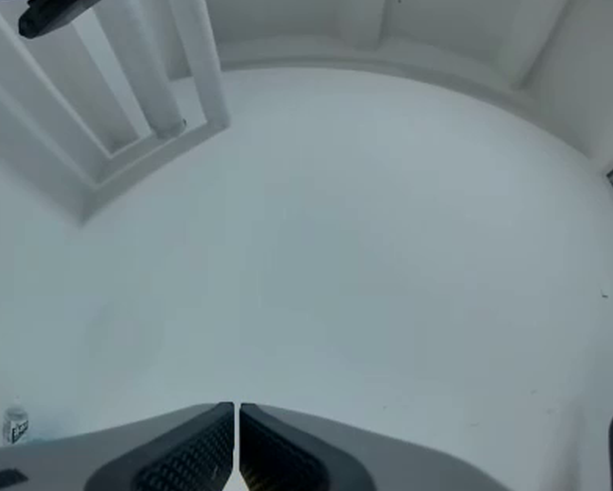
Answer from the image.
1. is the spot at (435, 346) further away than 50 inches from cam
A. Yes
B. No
B
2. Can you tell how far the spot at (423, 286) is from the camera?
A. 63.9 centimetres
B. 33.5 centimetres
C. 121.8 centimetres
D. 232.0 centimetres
A
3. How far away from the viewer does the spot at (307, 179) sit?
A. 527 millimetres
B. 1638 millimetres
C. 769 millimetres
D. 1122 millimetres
C
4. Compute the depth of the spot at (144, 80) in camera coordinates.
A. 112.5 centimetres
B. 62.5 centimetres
B
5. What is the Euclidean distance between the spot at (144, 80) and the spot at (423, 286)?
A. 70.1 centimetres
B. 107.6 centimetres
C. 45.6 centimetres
B
